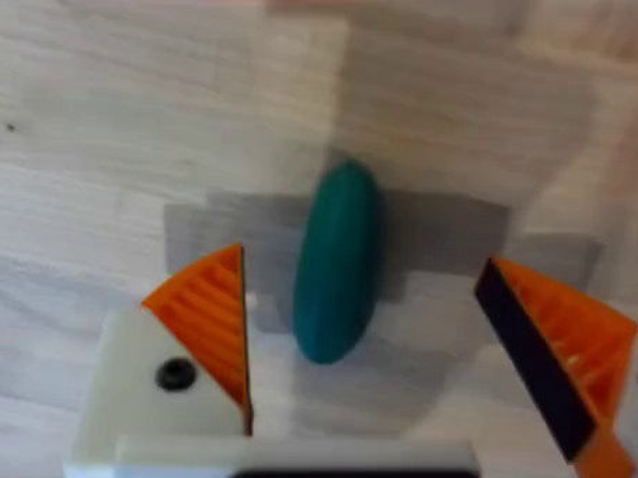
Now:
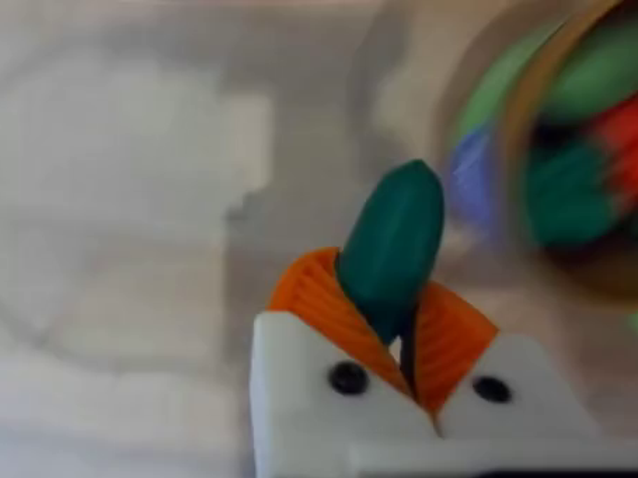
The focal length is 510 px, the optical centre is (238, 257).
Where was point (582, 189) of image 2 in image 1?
out of view
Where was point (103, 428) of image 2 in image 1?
[100, 280]
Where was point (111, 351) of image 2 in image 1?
[110, 163]
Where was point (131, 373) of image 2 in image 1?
[140, 202]
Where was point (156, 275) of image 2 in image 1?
[182, 32]
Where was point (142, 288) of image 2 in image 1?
[158, 55]
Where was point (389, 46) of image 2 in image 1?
out of view
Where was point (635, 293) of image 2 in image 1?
out of view
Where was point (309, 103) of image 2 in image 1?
out of view
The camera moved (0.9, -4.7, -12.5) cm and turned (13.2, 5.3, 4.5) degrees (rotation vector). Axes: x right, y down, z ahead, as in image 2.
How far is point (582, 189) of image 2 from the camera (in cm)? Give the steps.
In image 1: out of view, so can't triangulate
Depth by eye ≈ 24.6 cm
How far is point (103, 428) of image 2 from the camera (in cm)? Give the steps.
In image 1: (100, 280)
Lens distortion: small
With the camera's turn undone = (100, 280) rotated by (-13.2, -5.3, -4.5) degrees = (48, 417)
Disparity in x = 48 - 103 = -55 px
Pixels from centre = 48 - 238 = -190 px
Depth = (focal length * move right - pixels from centre * move ahead) / disparity = (510 * 0.9 - (-190) * (-12.5)) / (-55) = (459 - 2375) / (-55) = -1916 / (-55) = 34.8 cm
